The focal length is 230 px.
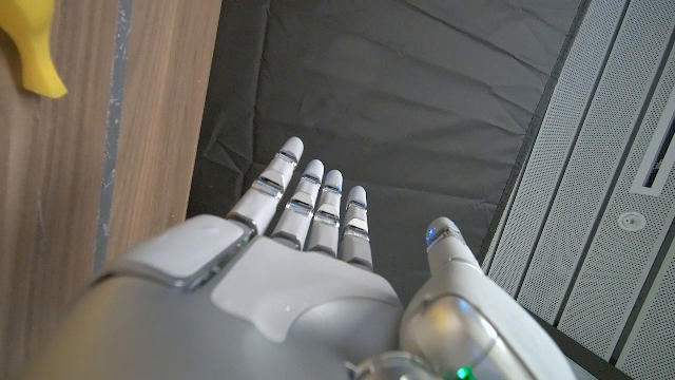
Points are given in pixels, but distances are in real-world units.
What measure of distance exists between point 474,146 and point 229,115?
61.8 cm

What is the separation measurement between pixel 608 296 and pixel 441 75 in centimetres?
111.4

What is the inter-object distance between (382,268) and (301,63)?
0.521m

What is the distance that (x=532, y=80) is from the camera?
642mm

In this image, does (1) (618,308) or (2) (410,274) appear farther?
(1) (618,308)

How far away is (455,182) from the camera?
663 millimetres

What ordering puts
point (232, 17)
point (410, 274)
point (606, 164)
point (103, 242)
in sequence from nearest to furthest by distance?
1. point (103, 242)
2. point (232, 17)
3. point (410, 274)
4. point (606, 164)

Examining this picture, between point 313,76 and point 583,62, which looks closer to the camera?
point 313,76

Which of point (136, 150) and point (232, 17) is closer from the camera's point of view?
point (136, 150)

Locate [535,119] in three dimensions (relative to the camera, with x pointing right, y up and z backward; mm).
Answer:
(563, 211, -682)

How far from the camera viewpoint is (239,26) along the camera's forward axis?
44.0 cm

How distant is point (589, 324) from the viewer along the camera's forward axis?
98.0 cm

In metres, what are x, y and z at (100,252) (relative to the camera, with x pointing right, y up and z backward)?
(-0.241, -0.050, -0.235)

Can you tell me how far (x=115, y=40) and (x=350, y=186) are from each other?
449 mm

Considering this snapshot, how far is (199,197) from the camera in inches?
19.52

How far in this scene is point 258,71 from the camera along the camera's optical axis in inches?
18.36

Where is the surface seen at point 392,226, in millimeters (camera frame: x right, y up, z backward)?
(141, -72, -646)

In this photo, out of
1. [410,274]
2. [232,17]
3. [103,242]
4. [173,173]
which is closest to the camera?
[103,242]

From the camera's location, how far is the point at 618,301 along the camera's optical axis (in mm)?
916

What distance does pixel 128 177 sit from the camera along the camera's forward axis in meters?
0.253

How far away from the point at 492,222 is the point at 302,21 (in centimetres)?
73.4

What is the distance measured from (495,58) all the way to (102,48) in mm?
742

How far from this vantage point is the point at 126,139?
0.236 m
